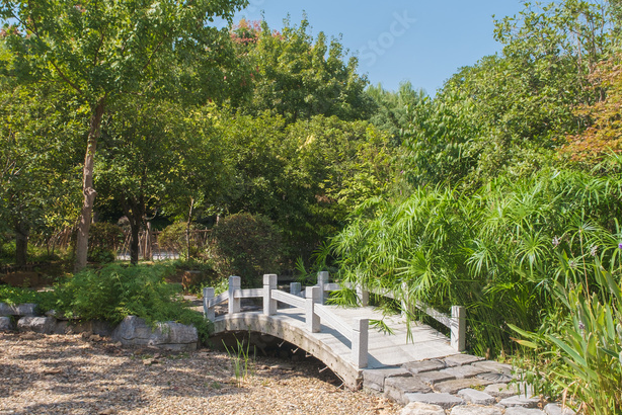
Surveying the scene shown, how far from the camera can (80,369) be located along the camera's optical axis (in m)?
5.85

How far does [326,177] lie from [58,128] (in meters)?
6.23

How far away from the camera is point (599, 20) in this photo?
28.7 feet

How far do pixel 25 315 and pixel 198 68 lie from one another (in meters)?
4.98

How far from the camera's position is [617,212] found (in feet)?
18.1

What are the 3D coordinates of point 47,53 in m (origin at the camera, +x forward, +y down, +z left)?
(8.63, -2.40, 4.11)

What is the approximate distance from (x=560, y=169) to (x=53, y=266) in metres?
9.75

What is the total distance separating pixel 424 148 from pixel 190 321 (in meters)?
4.70

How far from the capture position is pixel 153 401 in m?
4.92

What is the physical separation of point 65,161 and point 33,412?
6110 millimetres

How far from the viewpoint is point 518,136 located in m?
8.31

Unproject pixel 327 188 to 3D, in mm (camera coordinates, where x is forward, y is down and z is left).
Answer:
(13207, -429, -378)

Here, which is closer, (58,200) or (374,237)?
(374,237)

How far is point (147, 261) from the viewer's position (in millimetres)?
14010

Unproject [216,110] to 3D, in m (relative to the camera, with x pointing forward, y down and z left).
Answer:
(13.28, -2.28, 2.26)

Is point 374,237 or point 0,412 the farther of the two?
point 374,237

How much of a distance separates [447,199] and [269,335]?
284cm

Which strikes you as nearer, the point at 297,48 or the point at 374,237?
the point at 374,237

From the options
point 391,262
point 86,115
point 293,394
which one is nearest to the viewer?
point 293,394

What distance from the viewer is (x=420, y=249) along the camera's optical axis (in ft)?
19.7

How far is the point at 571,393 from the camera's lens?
159 inches

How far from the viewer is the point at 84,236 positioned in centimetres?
952

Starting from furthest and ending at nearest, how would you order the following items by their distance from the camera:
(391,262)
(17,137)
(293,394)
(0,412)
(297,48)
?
(297,48)
(17,137)
(391,262)
(293,394)
(0,412)
